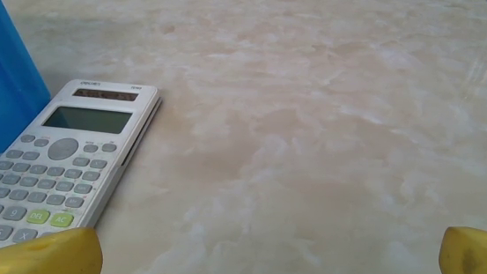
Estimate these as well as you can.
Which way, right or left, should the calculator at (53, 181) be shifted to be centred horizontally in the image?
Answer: right
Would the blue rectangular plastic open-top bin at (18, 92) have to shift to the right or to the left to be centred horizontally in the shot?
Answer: right
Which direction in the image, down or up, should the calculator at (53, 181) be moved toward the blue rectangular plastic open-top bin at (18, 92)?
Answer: up
